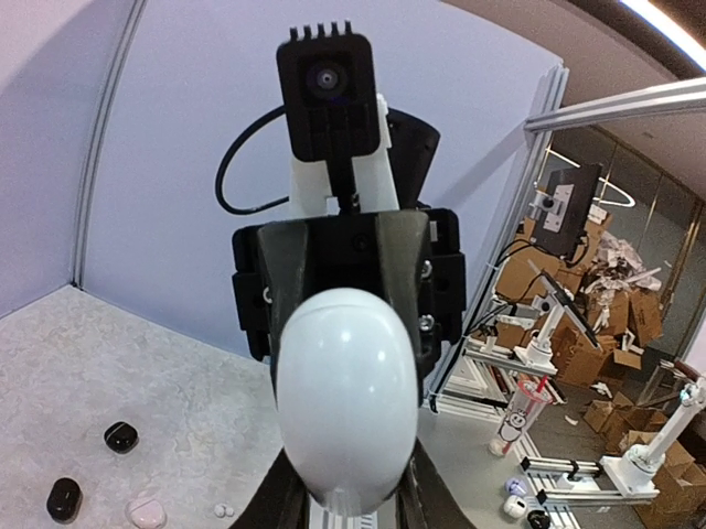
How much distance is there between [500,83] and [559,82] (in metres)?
0.148

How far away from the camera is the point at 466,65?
730 mm

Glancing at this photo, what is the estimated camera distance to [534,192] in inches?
30.89

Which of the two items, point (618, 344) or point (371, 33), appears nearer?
point (371, 33)

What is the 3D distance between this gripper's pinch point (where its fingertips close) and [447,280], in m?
0.091

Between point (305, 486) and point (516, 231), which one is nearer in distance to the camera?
point (305, 486)

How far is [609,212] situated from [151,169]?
4.340 metres

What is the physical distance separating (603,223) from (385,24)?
3.810m

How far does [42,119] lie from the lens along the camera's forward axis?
1.872 ft

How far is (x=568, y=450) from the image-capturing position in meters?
2.168

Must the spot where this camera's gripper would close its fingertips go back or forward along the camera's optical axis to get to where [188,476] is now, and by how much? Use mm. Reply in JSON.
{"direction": "forward", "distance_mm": 373}

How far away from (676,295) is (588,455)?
9.760 ft

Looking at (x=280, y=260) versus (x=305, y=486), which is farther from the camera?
(x=280, y=260)

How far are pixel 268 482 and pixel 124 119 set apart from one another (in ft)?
3.221

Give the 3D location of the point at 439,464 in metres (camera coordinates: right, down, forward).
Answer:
(0.184, 0.422, 0.680)

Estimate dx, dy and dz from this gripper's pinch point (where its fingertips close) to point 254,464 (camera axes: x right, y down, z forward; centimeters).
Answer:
(-15.8, 28.5, 45.0)

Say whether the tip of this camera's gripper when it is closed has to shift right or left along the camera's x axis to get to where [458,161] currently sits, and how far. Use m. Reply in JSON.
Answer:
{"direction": "right", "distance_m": 0.238}

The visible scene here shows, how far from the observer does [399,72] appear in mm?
739

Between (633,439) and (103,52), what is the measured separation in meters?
3.412

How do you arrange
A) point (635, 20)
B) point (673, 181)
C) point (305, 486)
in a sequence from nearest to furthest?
point (305, 486), point (635, 20), point (673, 181)

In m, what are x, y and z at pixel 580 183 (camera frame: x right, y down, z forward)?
(0.486, -0.160, 0.679)

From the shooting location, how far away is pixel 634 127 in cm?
308.8

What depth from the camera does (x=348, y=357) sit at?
0.181ft

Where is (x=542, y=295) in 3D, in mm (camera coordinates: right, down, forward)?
(516, 98, 917)

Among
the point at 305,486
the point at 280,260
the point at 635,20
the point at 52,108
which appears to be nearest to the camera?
the point at 305,486

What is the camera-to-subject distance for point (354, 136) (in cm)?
15.0

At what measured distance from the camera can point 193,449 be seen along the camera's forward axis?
52.2 cm
